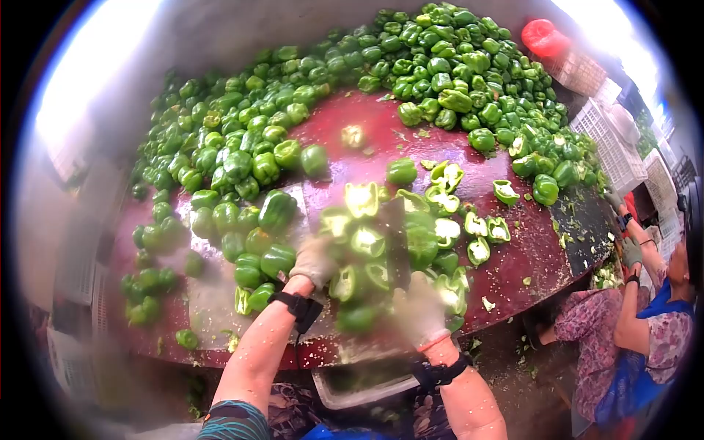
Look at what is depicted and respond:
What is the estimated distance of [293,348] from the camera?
445 mm

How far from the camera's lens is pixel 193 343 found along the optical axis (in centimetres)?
42.3

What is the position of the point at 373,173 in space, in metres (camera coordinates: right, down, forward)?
(0.039, -0.169, 0.605)

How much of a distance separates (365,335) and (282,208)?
1.118 ft

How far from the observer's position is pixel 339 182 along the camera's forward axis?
60.4 cm

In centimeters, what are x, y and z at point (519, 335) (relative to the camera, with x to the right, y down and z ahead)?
(64.4, 40.3, 67.5)

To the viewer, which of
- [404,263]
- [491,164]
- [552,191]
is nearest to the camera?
[404,263]

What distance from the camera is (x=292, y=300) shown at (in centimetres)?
34.9

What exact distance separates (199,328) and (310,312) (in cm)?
36.0

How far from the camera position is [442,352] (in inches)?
10.76

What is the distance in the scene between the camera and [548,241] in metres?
0.51

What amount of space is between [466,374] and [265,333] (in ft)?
1.02

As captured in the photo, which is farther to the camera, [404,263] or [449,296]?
[449,296]

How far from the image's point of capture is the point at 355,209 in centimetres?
50.8

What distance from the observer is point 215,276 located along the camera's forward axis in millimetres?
503

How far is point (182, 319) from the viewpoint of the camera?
46.4 cm

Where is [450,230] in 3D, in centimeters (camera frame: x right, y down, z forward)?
(20.8, -1.0, 48.6)

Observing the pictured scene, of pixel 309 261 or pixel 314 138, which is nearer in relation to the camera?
pixel 309 261

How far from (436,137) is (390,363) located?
2.213 feet

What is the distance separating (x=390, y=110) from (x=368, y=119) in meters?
0.10

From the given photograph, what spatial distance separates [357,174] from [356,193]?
0.11m

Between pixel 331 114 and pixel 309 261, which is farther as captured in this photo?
pixel 331 114

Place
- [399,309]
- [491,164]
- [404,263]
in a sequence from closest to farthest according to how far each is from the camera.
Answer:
[399,309]
[404,263]
[491,164]
